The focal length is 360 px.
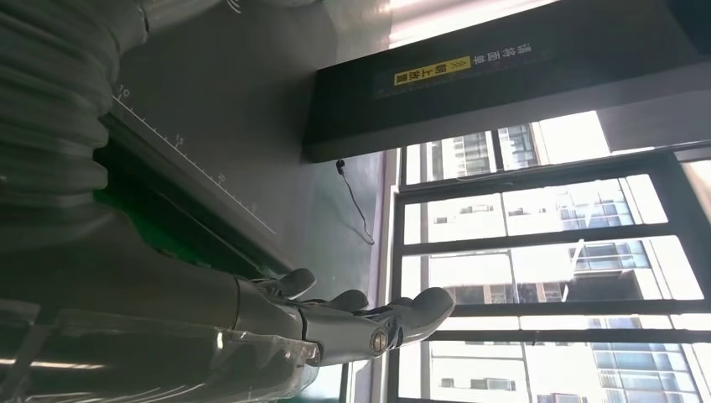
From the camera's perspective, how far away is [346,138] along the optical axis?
493 millimetres

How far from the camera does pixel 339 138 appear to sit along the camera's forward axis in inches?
19.56

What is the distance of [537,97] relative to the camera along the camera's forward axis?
1.355 ft

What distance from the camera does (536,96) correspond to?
41.4 centimetres
